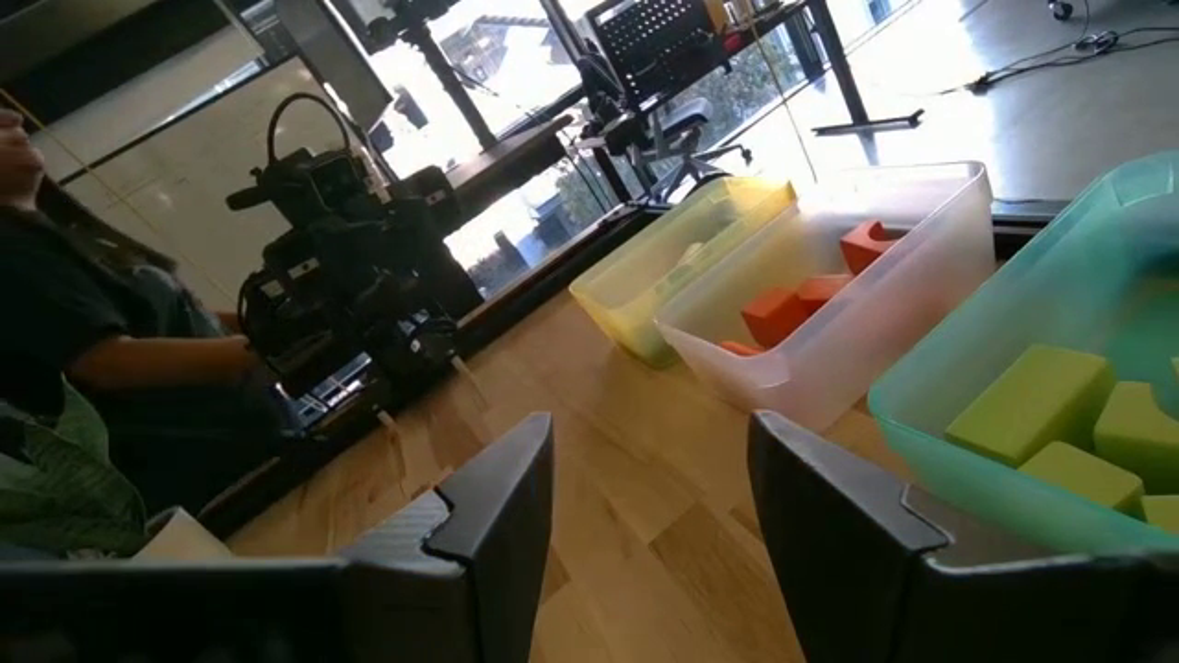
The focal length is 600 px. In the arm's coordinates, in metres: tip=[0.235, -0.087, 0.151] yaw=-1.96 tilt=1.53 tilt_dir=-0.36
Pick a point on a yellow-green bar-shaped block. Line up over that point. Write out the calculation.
Yellow-green bar-shaped block: at (1038, 406)
Spot straight below the gripper: below the picture
Error right in the picture ≈ 0.112 m
Error up in the picture ≈ 0.112 m
Picture right, in the arm's axes = (cos(yaw), sin(yaw)) = (cos(-1.96), sin(-1.96)) = (-0.379, -0.925)
Picture up, in the arm's axes = (-sin(yaw), cos(yaw)) = (0.925, -0.379)
Move = error right · picture right + error up · picture up = 0.112 · (-0.379, -0.925) + 0.112 · (0.925, -0.379) = (0.061, -0.146) m
Target = tip + move = (0.235, -0.087) + (0.061, -0.146) = (0.296, -0.233) m
Distance to move = √(0.061² + (-0.146)²) = 0.158 m
Lined up already (within 0.02 m)? 0.158 ≥ 0.02, so no
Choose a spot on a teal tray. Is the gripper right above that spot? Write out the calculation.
Teal tray: at (1082, 295)
Spot straight below the gripper: below the picture
Error right in the picture ≈ 0.170 m
Error up in the picture ≈ 0.170 m
Picture right, in the arm's axes = (cos(yaw), sin(yaw)) = (cos(-1.96), sin(-1.96)) = (-0.379, -0.925)
Picture up, in the arm's axes = (-sin(yaw), cos(yaw)) = (0.925, -0.379)
Move = error right · picture right + error up · picture up = 0.170 · (-0.379, -0.925) + 0.170 · (0.925, -0.379) = (0.093, -0.222) m
Target = tip + move = (0.235, -0.087) + (0.093, -0.222) = (0.328, -0.309) m
Distance to move = √(0.093² + (-0.222)²) = 0.241 m
Lined up (within 0.02 m)? 0.241 ≥ 0.02, so no
